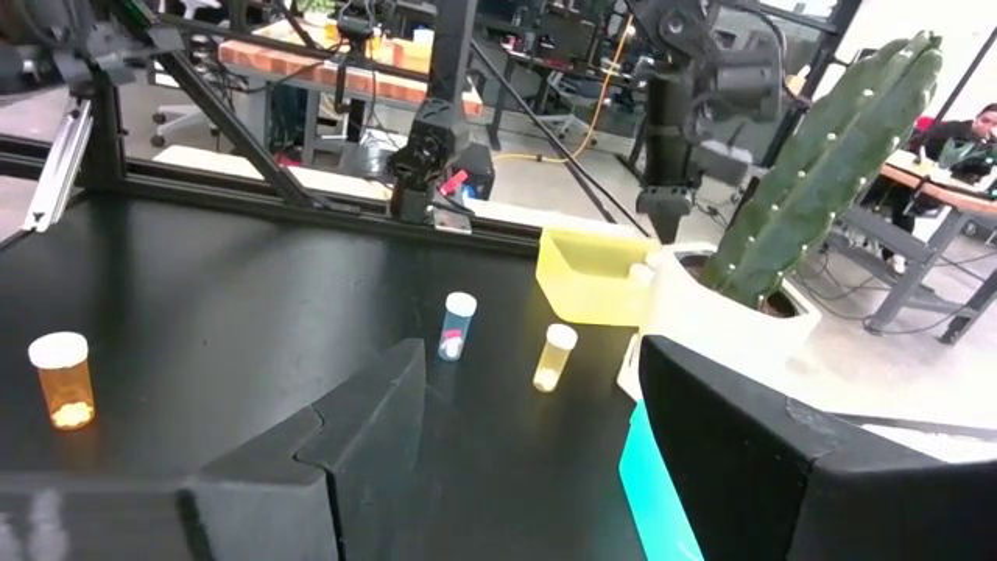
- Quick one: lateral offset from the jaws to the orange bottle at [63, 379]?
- left: 10.7 inches
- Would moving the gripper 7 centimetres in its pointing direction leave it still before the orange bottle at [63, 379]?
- yes
